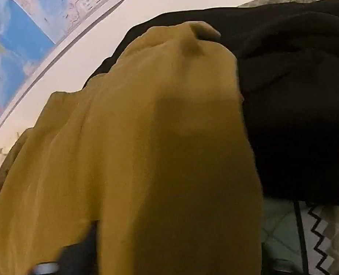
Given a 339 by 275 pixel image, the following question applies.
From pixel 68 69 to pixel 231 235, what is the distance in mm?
413

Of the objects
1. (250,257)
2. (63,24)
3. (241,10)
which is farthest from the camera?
(63,24)

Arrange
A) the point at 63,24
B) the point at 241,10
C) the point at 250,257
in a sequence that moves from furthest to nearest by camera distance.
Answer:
the point at 63,24 > the point at 241,10 > the point at 250,257

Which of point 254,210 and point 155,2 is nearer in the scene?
point 254,210

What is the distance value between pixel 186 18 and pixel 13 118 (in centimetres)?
47.3

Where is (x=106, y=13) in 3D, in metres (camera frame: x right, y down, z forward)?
(-0.096, -0.200, 0.315)

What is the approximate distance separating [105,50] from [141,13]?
3.65 inches

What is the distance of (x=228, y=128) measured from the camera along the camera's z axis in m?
0.09

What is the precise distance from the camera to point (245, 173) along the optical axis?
0.08m

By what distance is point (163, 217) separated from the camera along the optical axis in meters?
0.07

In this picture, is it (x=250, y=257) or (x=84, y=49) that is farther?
(x=84, y=49)

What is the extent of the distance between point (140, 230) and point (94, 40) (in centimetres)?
36.0

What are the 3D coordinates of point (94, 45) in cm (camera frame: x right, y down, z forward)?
(-12.6, -16.2, 35.4)

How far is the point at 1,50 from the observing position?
35.1 centimetres

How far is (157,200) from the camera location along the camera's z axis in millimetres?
74

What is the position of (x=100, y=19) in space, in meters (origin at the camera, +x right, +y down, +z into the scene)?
(-0.107, -0.194, 0.321)

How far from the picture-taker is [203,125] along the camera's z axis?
3.48 inches

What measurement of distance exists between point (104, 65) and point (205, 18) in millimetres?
169

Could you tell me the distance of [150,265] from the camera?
0.07 m

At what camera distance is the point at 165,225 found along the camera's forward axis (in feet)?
0.24

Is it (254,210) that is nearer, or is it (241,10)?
(254,210)

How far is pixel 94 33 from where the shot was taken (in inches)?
13.32
